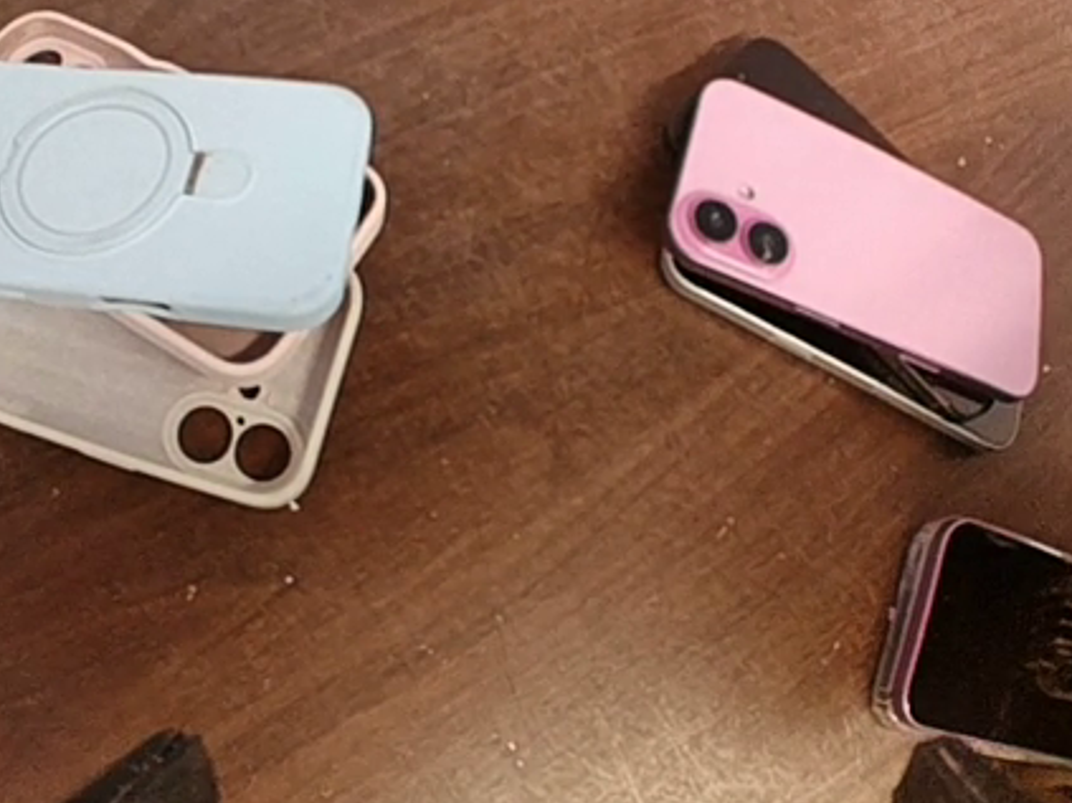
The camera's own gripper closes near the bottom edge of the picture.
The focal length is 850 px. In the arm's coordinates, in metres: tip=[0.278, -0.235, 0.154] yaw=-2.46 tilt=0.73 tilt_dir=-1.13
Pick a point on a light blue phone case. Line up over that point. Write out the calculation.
Light blue phone case: pixel (110, 191)
Spot straight below the gripper: (451, 679)
Error right in the picture ≈ -0.099 m
Error up in the picture ≈ 0.122 m
Picture right, in the arm's axes = (cos(yaw), sin(yaw)) = (cos(-2.46), sin(-2.46)) = (-0.777, -0.630)
Picture up, in the arm's axes = (-sin(yaw), cos(yaw)) = (0.630, -0.777)
Move = error right × picture right + error up × picture up = -0.099 × (-0.777, -0.630) + 0.122 × (0.630, -0.777) = (0.154, -0.032) m
New position = tip + move = (0.278, -0.235) + (0.154, -0.032) = (0.432, -0.267) m
Distance to move = √(0.154² + (-0.032)²) = 0.157 m
Lined up already (within 0.02 m)? 0.157 ≥ 0.02, so no
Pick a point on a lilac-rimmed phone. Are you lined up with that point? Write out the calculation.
Lilac-rimmed phone: pixel (997, 639)
Spot straight below the gripper: (451, 679)
Error right in the picture ≈ 0.179 m
Error up in the picture ≈ 0.004 m
Picture right, in the arm's axes = (cos(yaw), sin(yaw)) = (cos(-2.46), sin(-2.46)) = (-0.777, -0.630)
Picture up, in the arm's axes = (-sin(yaw), cos(yaw)) = (0.630, -0.777)
Move = error right × picture right + error up × picture up = 0.179 × (-0.777, -0.630) + 0.004 × (0.630, -0.777) = (-0.137, -0.116) m
New position = tip + move = (0.278, -0.235) + (-0.137, -0.116) = (0.141, -0.351) m
Distance to move = √((-0.137)² + (-0.116)²) = 0.180 m
Lined up (within 0.02 m)? 0.180 ≥ 0.02, so no
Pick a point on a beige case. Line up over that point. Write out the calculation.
Beige case: pixel (97, 401)
Spot straight below the gripper: (451, 679)
Error right in the picture ≈ -0.106 m
Error up in the picture ≈ 0.073 m
Picture right, in the arm's axes = (cos(yaw), sin(yaw)) = (cos(-2.46), sin(-2.46)) = (-0.777, -0.630)
Picture up, in the arm's axes = (-sin(yaw), cos(yaw)) = (0.630, -0.777)
Move = error right × picture right + error up × picture up = -0.106 × (-0.777, -0.630) + 0.073 × (0.630, -0.777) = (0.128, 0.010) m
New position = tip + move = (0.278, -0.235) + (0.128, 0.010) = (0.406, -0.225) m
Distance to move = √(0.128² + 0.010²) = 0.128 m
Lined up already (within 0.02 m)? 0.128 ≥ 0.02, so no
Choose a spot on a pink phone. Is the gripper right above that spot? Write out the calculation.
Pink phone: pixel (857, 241)
Spot straight below the gripper: (451, 679)
Error right in the picture ≈ 0.123 m
Error up in the picture ≈ 0.134 m
Picture right, in the arm's axes = (cos(yaw), sin(yaw)) = (cos(-2.46), sin(-2.46)) = (-0.777, -0.630)
Picture up, in the arm's axes = (-sin(yaw), cos(yaw)) = (0.630, -0.777)
Move = error right × picture right + error up × picture up = 0.123 × (-0.777, -0.630) + 0.134 × (0.630, -0.777) = (-0.011, -0.182) m
New position = tip + move = (0.278, -0.235) + (-0.011, -0.182) = (0.267, -0.417) m
Distance to move = √((-0.011)² + (-0.182)²) = 0.182 m
Lined up (within 0.02 m)? 0.182 ≥ 0.02, so no
